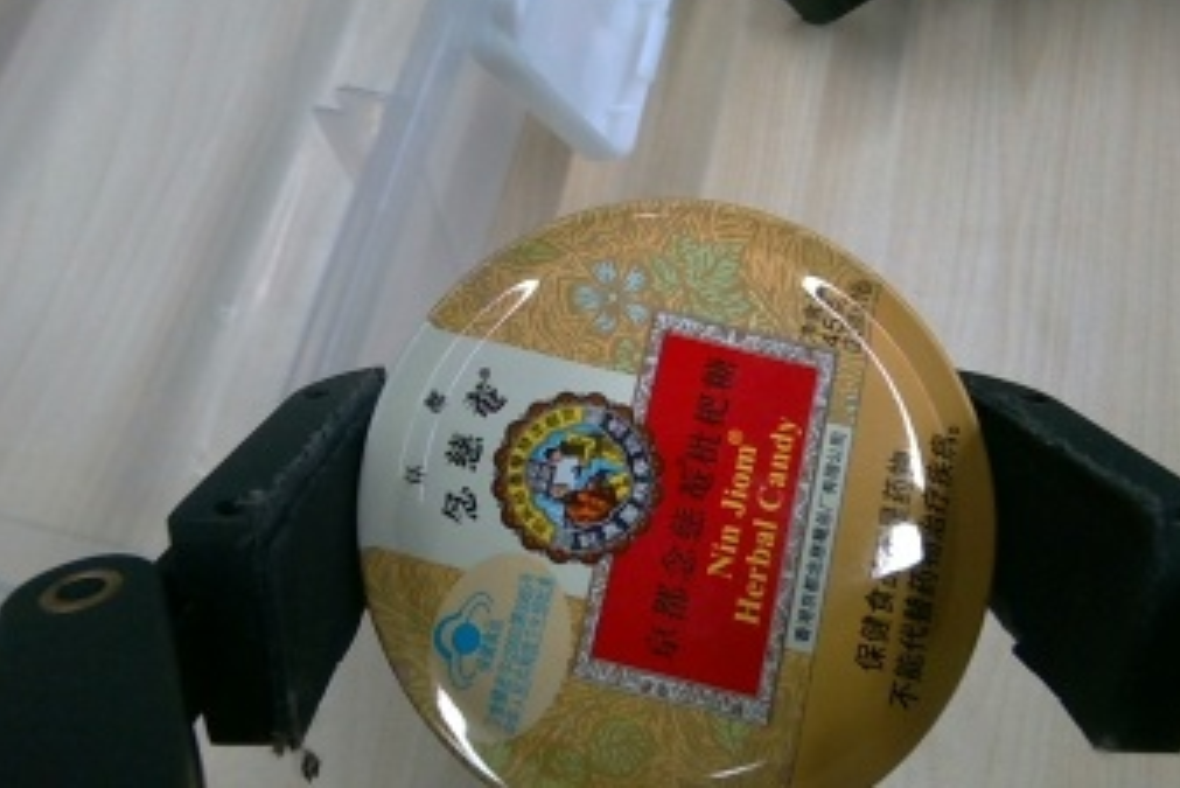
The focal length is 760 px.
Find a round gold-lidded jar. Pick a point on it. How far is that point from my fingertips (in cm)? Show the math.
Where the fingertips would meet: at (660, 418), depth ~ 11.4 cm
Round gold-lidded jar: at (674, 499), depth ~ 8.0 cm
Ahead = object depth - fingertip depth = 8.0 - 11.4 = -3.4 cm
Right of the fingertips ~ -0.1 cm
Down from the fingertips ~ 0.6 cm
Total distance = sqrt(ahead**2 + right**2 + down**2) = sqrt((-3.4)**2 + (-0.1)**2 + 0.6**2) = 3.5 cm
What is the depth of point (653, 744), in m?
0.077
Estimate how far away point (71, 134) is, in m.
0.244
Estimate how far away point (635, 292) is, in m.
0.083
